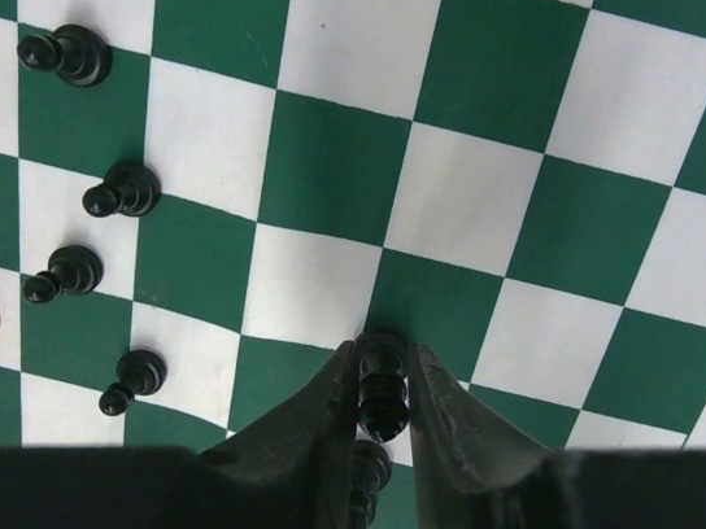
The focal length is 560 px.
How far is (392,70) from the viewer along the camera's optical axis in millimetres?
149

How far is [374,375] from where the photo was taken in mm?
150

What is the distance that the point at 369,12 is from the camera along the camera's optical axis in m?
0.15

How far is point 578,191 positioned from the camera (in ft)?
0.50

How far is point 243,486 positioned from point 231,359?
14.5 cm

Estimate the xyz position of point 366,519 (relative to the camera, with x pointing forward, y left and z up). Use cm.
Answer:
(19.0, -0.5, -8.8)

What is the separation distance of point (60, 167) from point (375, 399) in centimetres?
11.4

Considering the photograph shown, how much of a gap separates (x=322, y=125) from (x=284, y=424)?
93mm

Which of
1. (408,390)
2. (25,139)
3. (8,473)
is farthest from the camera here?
(25,139)

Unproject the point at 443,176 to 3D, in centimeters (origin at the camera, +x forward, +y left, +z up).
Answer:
(15.7, -2.5, 2.4)

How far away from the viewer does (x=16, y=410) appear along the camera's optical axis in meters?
0.20

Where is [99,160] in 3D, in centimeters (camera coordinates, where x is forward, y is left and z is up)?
(16.8, 7.3, 3.0)

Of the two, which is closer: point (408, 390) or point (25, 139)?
point (408, 390)

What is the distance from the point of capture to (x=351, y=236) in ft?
0.54

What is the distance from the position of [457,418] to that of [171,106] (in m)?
0.12

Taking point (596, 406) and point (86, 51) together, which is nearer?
point (86, 51)

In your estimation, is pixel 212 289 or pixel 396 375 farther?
pixel 212 289

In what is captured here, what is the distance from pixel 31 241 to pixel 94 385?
0.05m

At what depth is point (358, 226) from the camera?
164 millimetres

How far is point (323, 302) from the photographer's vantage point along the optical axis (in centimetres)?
17.3

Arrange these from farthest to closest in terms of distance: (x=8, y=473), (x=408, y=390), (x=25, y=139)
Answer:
(x=25, y=139)
(x=408, y=390)
(x=8, y=473)

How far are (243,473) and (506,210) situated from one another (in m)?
0.11

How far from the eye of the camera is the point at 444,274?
0.17 metres
